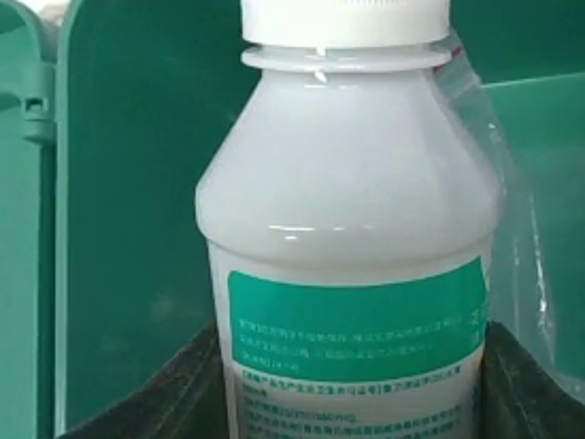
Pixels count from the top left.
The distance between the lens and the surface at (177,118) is 24.9 centimetres.
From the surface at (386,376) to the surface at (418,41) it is 4.4 centimetres.
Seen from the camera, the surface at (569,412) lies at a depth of 9.6 centimetres.
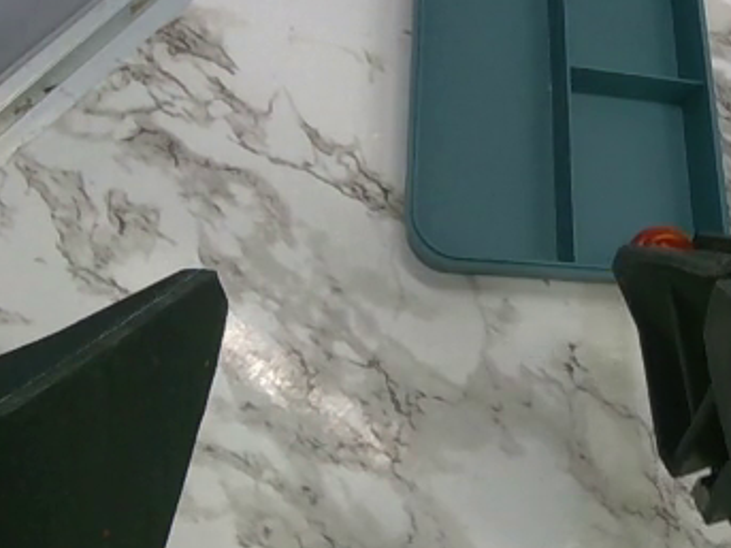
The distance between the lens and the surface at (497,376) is 37.6 centimetres.
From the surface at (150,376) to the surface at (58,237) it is 26.7 centimetres.
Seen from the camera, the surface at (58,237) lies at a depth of 37.3 centimetres.
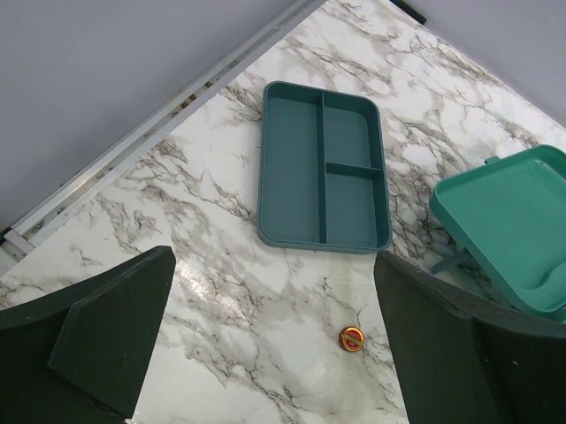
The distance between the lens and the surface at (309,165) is 43.7 centimetres.
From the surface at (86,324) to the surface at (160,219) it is 29.6 centimetres.
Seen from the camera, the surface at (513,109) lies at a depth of 57.6 centimetres.
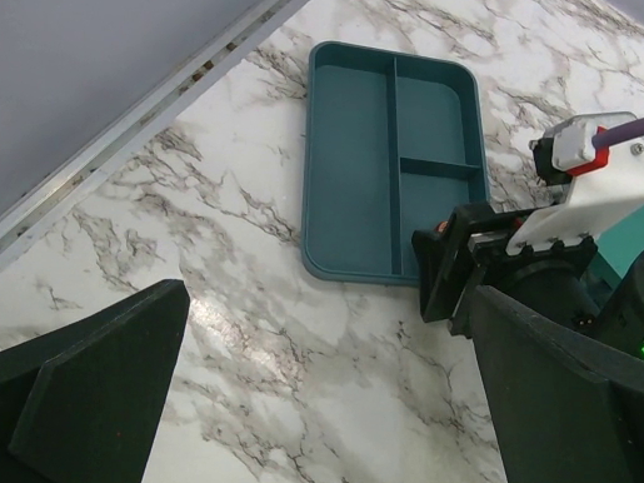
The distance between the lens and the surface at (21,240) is 36.8 centimetres.
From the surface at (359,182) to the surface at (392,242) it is 5.9 centimetres.
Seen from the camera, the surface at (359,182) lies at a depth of 41.8 centimetres.
